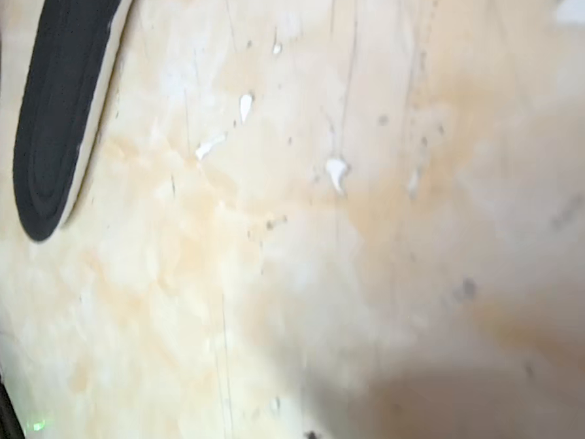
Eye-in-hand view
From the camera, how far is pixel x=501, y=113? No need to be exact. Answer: 86mm
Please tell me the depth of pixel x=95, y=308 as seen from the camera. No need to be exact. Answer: 184mm
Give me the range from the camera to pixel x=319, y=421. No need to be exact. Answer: 112mm
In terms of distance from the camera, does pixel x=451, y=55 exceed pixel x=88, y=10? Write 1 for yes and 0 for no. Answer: 0
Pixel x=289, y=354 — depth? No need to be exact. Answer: 118mm
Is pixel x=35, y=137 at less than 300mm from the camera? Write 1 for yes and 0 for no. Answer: 1
